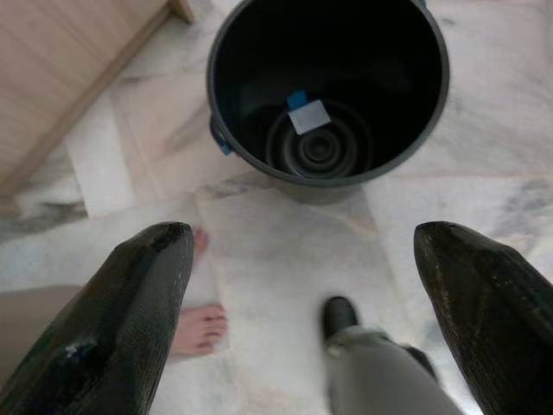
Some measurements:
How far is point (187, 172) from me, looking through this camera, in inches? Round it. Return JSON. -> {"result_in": 28}
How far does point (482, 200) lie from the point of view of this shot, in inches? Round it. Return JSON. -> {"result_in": 26}
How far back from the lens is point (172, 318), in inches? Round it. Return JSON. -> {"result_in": 3}
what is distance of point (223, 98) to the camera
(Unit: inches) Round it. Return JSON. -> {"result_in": 18}
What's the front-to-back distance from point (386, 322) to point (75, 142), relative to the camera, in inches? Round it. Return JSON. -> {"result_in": 5}
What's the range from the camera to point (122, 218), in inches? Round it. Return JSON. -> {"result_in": 28}
